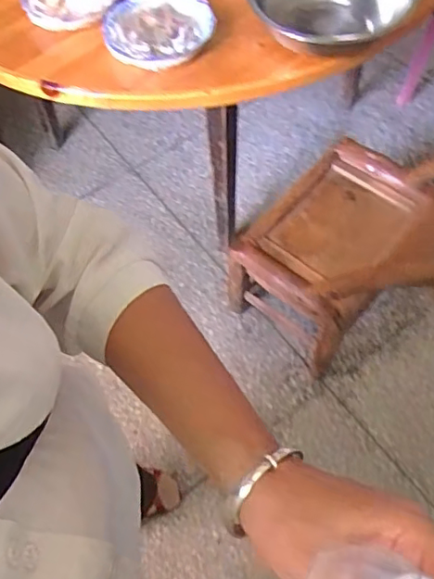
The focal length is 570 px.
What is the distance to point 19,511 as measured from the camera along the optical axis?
12.00 inches

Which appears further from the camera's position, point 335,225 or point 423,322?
point 423,322

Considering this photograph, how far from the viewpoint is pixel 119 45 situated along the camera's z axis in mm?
907

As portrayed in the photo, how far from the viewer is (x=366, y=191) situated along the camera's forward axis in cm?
119.7

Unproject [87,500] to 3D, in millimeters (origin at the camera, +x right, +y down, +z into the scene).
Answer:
(-76, 124, 342)

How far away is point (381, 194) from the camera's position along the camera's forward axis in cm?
118.9

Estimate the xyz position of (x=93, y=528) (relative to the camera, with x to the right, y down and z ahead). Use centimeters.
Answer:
(-7.1, 13.7, 33.5)

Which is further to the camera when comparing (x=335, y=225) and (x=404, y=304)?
(x=404, y=304)

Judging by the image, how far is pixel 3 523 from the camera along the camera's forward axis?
10.99 inches

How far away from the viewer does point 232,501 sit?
30.5cm

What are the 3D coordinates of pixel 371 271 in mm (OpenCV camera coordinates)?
(234, -27, 880)

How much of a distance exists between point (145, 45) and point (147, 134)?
80.1cm

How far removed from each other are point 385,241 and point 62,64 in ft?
2.248

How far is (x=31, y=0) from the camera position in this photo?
95.7cm

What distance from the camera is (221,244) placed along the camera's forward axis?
4.867 feet

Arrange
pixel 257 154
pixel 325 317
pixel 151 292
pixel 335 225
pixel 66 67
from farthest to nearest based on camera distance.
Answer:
pixel 257 154 → pixel 335 225 → pixel 325 317 → pixel 66 67 → pixel 151 292

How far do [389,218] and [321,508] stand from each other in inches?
38.31

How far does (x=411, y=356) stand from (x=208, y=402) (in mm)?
1135

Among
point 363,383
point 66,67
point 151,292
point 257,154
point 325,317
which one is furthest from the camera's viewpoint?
point 257,154

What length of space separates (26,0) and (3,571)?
973 millimetres

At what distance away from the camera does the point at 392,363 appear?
134.2 cm

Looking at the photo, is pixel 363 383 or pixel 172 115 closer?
pixel 363 383

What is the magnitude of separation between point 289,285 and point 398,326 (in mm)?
427
